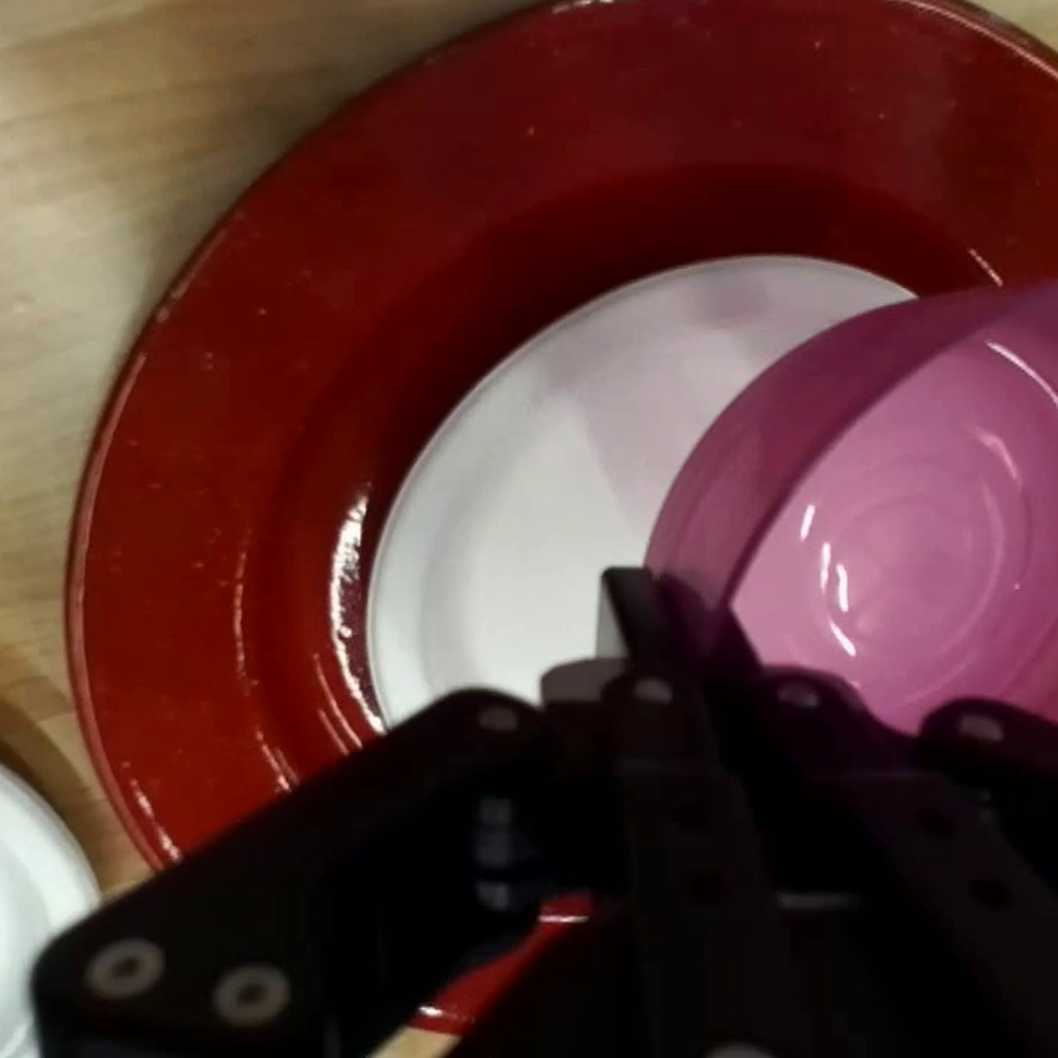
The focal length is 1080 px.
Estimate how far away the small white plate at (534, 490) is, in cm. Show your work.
True size ≈ 12.0 cm
Opposite edges: (376, 697), (766, 257)
Size in pixels = √((766 - 376)² + (697 - 257)²) = 588 px
Distance from the camera = focal length · true size / size in pixels = 1080 · 12.0 / 588 = 22.0 cm
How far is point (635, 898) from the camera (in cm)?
8.6
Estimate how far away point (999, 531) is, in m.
0.19
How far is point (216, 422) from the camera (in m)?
0.20
